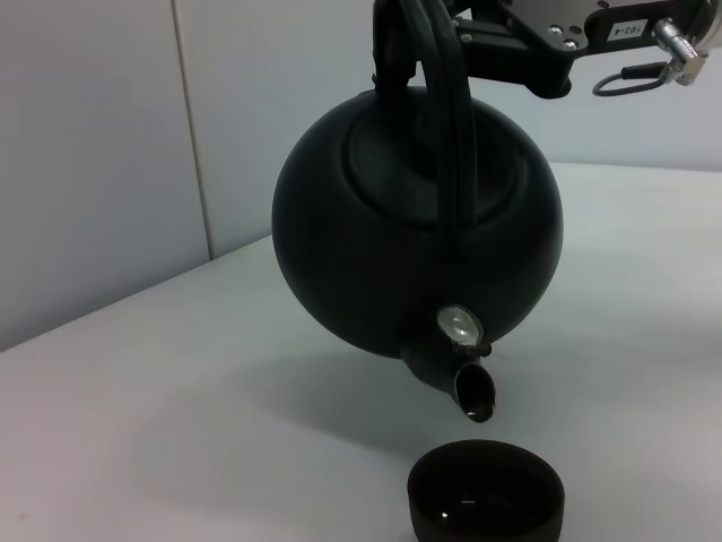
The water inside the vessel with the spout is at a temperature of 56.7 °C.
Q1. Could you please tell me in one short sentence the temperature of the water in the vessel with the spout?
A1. The water is at 56.7 °C.

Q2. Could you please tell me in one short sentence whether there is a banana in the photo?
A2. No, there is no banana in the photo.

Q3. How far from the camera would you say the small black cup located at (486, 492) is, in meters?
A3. I'd estimate 0.240 metres.

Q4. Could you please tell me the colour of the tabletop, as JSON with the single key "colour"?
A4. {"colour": "white"}

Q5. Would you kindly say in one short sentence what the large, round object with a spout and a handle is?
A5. It is a kettle.

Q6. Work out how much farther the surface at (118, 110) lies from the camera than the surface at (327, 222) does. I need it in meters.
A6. It's 0.222 metres farther away.

